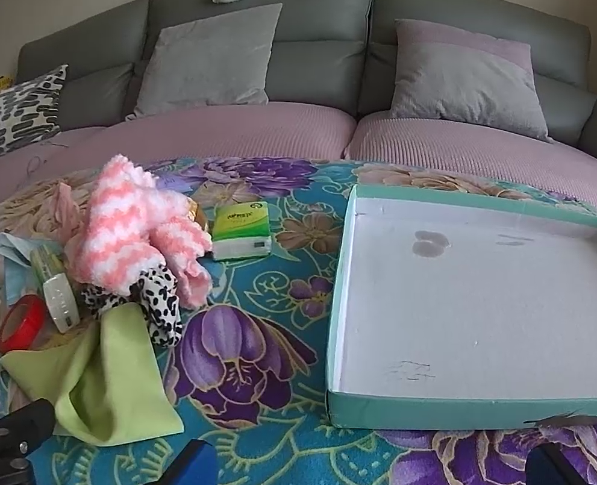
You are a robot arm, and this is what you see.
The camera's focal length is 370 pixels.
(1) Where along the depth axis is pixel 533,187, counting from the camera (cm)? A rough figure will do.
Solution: About 47 cm.
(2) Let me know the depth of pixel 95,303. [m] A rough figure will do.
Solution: About 0.23 m.
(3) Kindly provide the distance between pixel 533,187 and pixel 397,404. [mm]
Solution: Around 471 mm.
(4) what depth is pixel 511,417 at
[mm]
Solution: 141 mm, roughly.
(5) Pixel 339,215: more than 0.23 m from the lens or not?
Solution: Yes
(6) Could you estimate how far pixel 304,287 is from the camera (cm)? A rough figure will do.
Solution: Looks like 26 cm.
